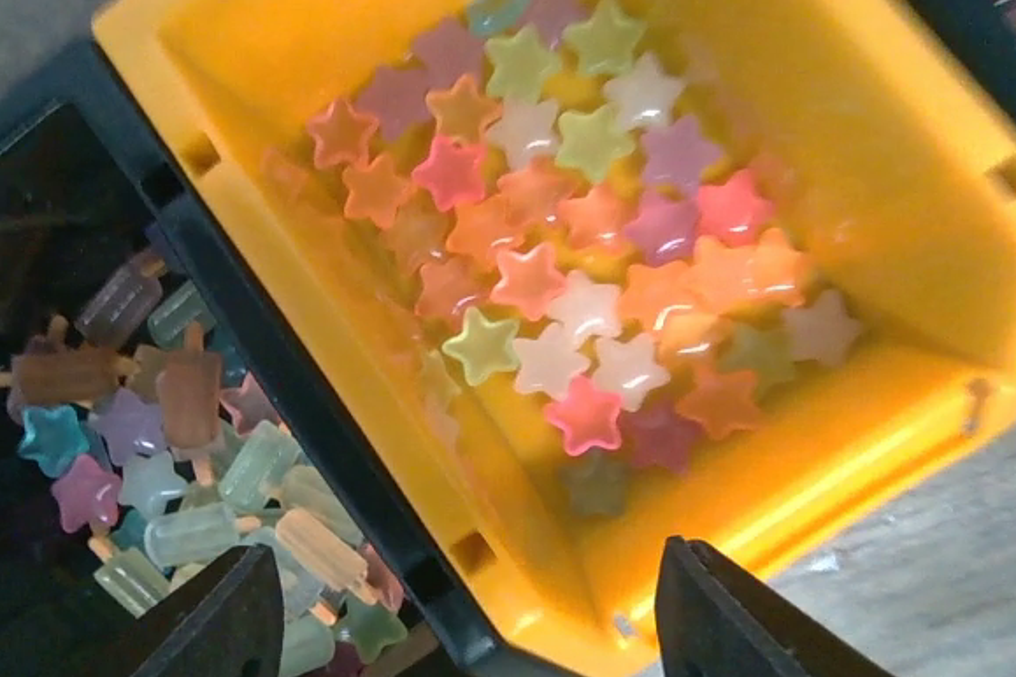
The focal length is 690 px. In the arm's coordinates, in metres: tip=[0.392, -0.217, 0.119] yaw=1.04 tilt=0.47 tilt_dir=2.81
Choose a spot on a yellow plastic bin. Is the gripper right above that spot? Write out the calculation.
Yellow plastic bin: at (883, 151)
Spot straight below the gripper: (486, 530)
Offset right in the picture ≈ 0.076 m
Offset up in the picture ≈ 0.070 m
Picture right, in the arm's axes = (cos(yaw), sin(yaw)) = (cos(1.04), sin(1.04)) = (0.506, 0.862)
Picture up, in the arm's axes = (-sin(yaw), cos(yaw)) = (-0.862, 0.506)
Move = offset right × picture right + offset up × picture up = 0.076 × (0.506, 0.862) + 0.070 × (-0.862, 0.506) = (-0.022, 0.101) m
Goal = tip + move = (0.392, -0.217) + (-0.022, 0.101) = (0.370, -0.116) m
Distance to move = √((-0.022)² + 0.101²) = 0.103 m
Lined up (within 0.02 m)? 0.103 ≥ 0.02, so no
